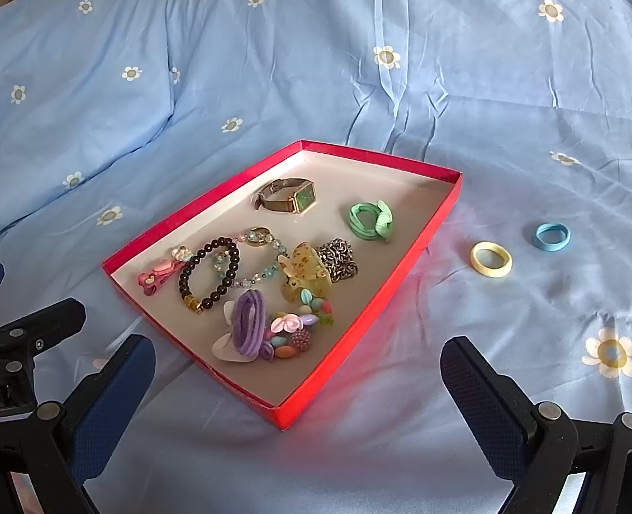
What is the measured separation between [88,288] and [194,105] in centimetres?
57.6

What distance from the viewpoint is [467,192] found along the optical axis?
342mm

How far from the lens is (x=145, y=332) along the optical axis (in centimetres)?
23.5

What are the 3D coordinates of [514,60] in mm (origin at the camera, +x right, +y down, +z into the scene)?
(328, -308, 420)

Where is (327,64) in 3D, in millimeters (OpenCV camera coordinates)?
(25, -341, 543)

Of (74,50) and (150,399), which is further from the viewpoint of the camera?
(74,50)

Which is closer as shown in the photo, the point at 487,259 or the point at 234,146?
the point at 487,259

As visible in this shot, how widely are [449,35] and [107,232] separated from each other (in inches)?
24.11

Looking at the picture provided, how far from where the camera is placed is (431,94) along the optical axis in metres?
0.484

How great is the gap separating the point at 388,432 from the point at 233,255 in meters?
0.180

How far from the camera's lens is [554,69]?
15.35 inches

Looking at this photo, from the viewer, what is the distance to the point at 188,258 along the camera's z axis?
0.289 metres

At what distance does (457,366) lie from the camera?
0.316ft

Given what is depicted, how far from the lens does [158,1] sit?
67.4cm

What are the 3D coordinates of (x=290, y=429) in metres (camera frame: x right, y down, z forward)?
(-0.012, 0.091, 0.165)

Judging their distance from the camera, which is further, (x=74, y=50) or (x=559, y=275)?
(x=74, y=50)

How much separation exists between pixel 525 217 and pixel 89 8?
3.495ft

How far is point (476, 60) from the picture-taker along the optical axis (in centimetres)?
44.9

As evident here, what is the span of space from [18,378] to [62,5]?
3.232 ft

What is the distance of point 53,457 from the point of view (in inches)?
1.79

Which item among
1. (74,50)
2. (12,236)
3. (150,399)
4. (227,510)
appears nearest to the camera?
(227,510)

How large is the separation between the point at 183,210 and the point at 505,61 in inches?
20.74

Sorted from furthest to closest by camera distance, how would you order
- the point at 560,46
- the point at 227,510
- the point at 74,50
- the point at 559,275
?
the point at 74,50 → the point at 560,46 → the point at 559,275 → the point at 227,510
